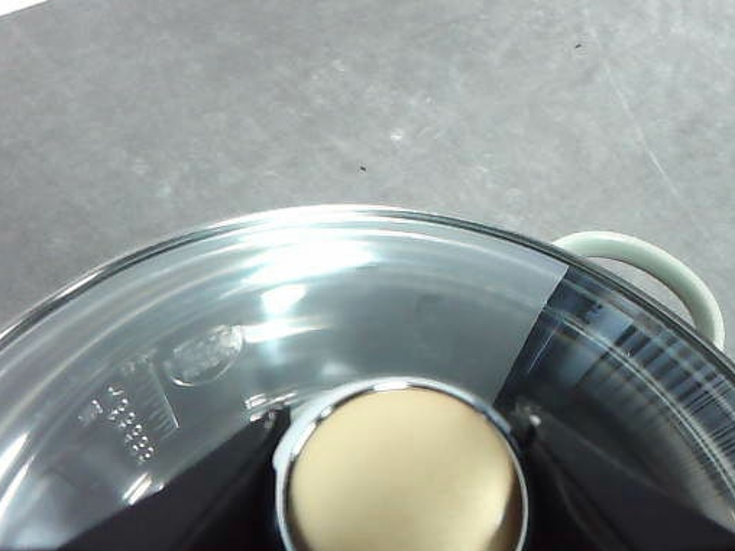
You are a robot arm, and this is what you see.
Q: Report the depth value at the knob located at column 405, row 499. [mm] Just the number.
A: 98
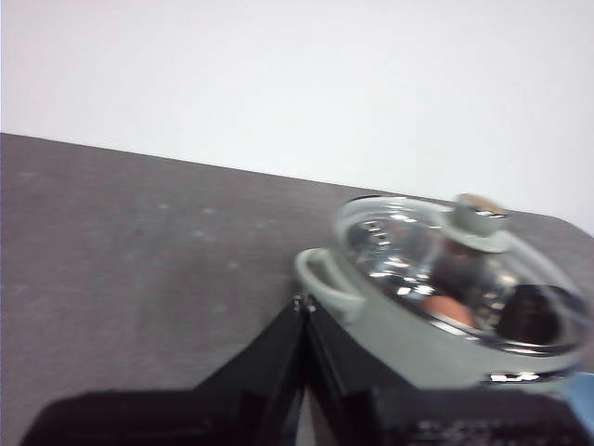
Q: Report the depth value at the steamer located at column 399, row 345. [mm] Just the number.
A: 308
